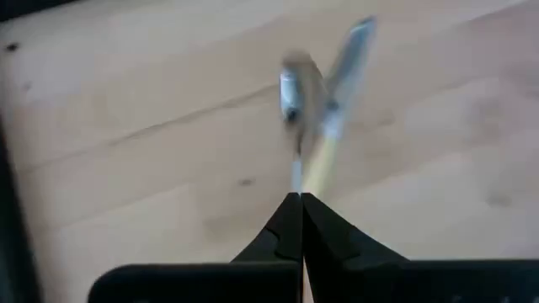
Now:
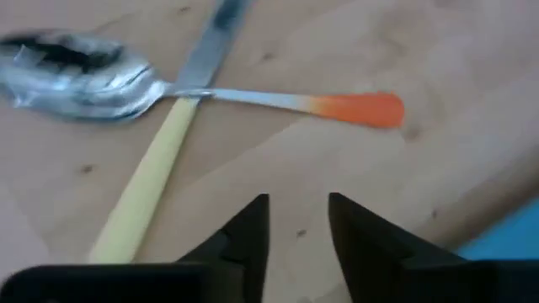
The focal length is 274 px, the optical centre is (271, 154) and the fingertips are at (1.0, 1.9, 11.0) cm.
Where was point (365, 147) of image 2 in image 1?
[452, 205]
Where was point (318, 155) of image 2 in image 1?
[413, 204]
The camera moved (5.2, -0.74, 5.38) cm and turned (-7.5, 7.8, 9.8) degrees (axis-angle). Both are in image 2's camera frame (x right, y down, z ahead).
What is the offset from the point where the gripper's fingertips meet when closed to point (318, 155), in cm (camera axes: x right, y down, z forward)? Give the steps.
Same point in image 1: (413, 204)
Lens distortion: small
Without the rotation = (413, 204) rotated by (7.5, -7.8, -9.8) degrees = (371, 146)
Parallax in x = 371 − 318 = 53 px
Pixels from centre = 371 − 271 = 100 px
Depth = (focal length × move right − pixels from centre × move ahead) / parallax = (274 × 5.2 − 100 × 5.38) / 53 = (1424.8 − 538) / 53 = 886.8 / 53 = 16.7 cm
Right of the camera = (x − centre x) × depth / focal length = (318 − 271) × 16.7 / 274 = 2.9 cm
Down from the camera = (y − centre y) × depth / focal length = (155 − 154) × 16.7 / 274 = 0.1 cm
Offset = (right, down, depth) − fingertips = (2.9, 0.1, 16.7) − (1.0, 1.9, 11.0) = (1.9, -1.8, 5.7) cm
If I closed now, would that point be between the fingertips? no
